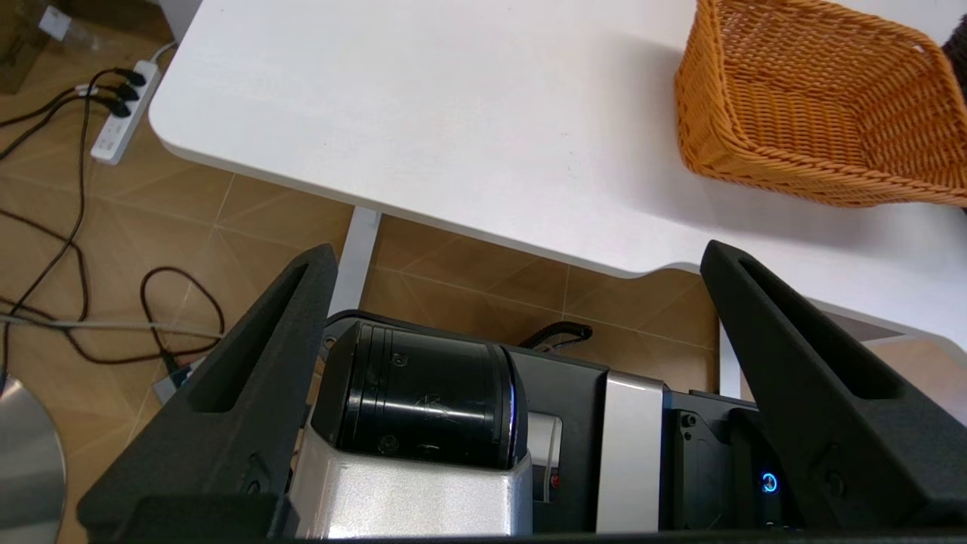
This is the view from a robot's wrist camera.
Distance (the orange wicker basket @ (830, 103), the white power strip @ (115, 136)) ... 49 in
